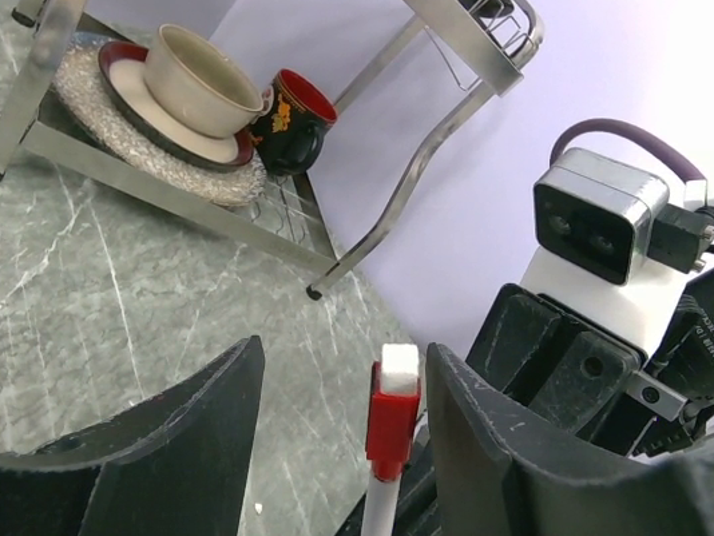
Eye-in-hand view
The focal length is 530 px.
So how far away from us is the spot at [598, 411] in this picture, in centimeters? ~17.6 centimeters
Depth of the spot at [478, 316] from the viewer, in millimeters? ~833 millimeters
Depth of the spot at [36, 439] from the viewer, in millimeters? ~368 millimeters
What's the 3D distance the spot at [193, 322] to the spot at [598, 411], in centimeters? ~43.7 centimeters
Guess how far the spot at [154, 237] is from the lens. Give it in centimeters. ~56.7 centimeters
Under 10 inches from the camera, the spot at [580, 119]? nope
